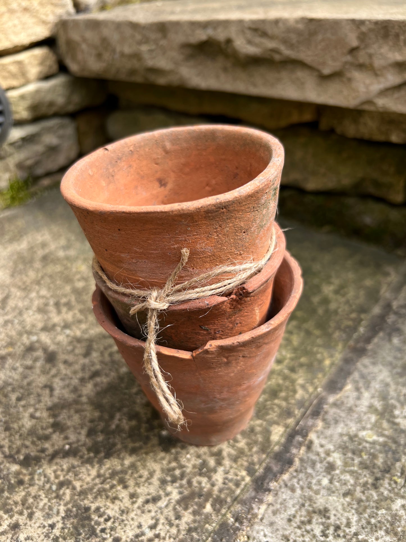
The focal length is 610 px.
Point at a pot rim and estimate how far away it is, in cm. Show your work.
Pixel: (181, 205)
Edge pixels: (62, 192), (283, 158)
Apparent size = √((283 - 62)² + (192 - 158)²) = 224 px
Physical size ≈ 9.4 cm
Depth = focal length × physical size / apparent size = 610 × 9.4 / 224 = 25.6 cm
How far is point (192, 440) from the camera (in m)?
0.325
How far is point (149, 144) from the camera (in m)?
0.312
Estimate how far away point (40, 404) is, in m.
0.357
